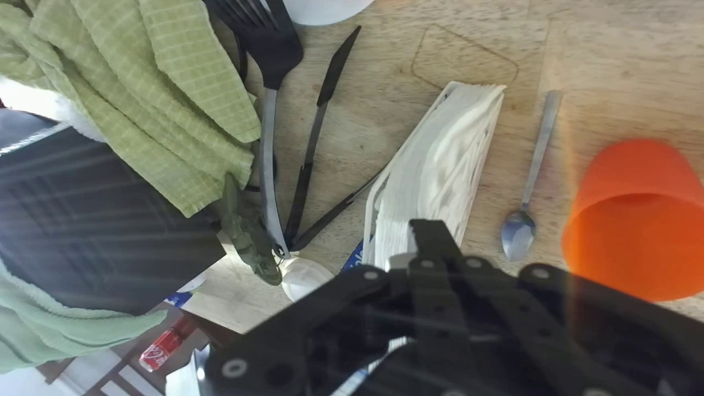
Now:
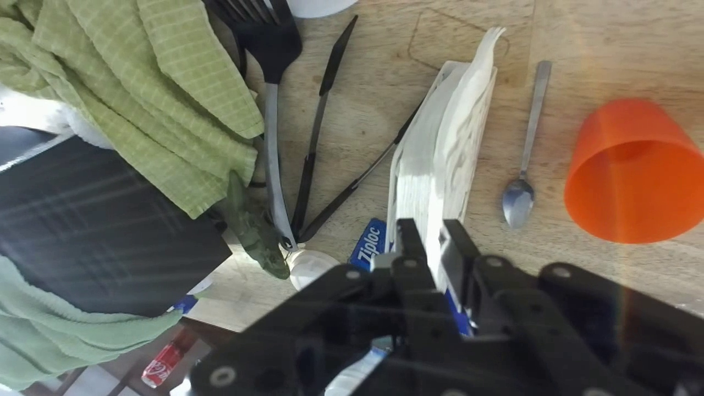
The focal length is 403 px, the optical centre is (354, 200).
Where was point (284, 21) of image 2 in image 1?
[284, 26]
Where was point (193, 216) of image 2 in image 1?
[188, 215]
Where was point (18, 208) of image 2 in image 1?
[5, 197]
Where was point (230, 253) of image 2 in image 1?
[224, 253]
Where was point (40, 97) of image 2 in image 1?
[35, 86]
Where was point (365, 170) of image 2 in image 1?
[362, 185]
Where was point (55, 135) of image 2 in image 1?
[55, 123]
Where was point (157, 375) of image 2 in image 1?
[154, 359]
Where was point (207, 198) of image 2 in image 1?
[203, 198]
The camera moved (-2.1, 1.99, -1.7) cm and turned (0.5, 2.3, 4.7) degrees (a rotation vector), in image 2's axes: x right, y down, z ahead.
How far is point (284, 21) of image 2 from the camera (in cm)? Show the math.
Same point in image 1: (284, 26)
Lens distortion: small
Corrected for the turn = (284, 26) rotated by (-0.5, -2.3, -4.7) degrees = (254, 36)
Shift in x = 254 - 284 = -30 px
Pixels from centre = 254 - 354 = -100 px
Depth = (focal length × move right - pixels from centre × move ahead) / shift = (403 × (-2.1) - (-100) × (-1.7)) / (-30) = (-846.3 - 170) / (-30) = -1016.3 / (-30) = 33.9 cm
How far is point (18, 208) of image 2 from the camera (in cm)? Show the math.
Same point in image 1: (5, 197)
Lens distortion: small
Corrected for the turn = (5, 197) rotated by (-0.5, -2.3, -4.7) degrees = (-23, 231)
Shift in x = -23 - 18 = -41 px
Pixels from centre = -23 - 354 = -377 px
Depth = (focal length × move right - pixels from centre × move ahead) / shift = (403 × (-2.1) - (-377) × (-1.7)) / (-41) = (-846.3 - 640.9) / (-41) = -1487.2 / (-41) = 36.3 cm
